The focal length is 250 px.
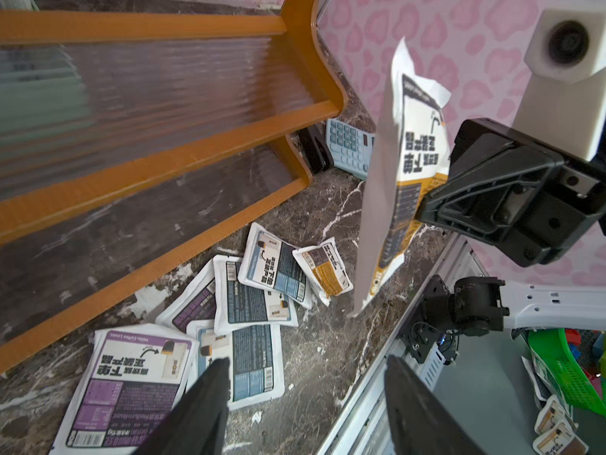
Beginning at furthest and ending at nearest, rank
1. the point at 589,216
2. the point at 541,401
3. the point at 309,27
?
the point at 541,401 → the point at 309,27 → the point at 589,216

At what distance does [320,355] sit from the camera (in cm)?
39.0

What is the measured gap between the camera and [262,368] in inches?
12.96

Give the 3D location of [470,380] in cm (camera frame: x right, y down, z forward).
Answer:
(35.8, 30.7, 53.6)

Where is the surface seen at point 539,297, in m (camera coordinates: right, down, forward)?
(0.371, 0.103, 0.390)

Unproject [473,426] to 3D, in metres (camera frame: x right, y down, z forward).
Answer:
(0.340, 0.370, 0.498)

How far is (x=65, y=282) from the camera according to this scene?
27.1cm

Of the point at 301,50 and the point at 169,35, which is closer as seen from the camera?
the point at 169,35

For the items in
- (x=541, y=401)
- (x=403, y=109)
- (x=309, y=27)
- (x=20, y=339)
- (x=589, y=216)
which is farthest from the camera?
(x=541, y=401)

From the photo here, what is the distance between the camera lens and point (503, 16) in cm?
50.9

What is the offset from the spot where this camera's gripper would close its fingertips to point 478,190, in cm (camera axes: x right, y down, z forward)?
(10.5, -7.1, 5.8)

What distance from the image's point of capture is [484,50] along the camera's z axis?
0.548 m

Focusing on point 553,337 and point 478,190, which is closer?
point 478,190

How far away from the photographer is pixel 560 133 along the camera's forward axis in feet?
0.498

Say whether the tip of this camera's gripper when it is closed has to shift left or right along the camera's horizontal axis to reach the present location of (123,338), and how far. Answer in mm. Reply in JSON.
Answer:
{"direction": "left", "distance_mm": 181}

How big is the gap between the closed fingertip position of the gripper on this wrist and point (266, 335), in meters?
0.271

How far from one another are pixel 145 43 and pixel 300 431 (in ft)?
1.455

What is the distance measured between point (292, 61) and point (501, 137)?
10.32 inches

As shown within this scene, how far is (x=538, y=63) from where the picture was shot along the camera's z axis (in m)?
0.143

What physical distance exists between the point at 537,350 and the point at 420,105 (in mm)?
879

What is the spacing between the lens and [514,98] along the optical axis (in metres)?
0.546

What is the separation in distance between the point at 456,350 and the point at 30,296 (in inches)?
26.96

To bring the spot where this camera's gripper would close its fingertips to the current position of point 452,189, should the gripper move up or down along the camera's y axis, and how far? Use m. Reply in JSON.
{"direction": "up", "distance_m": 0.071}

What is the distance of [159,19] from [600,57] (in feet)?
1.052

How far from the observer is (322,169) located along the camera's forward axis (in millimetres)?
489

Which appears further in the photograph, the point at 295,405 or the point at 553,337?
the point at 553,337

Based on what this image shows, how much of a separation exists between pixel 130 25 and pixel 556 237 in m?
0.362
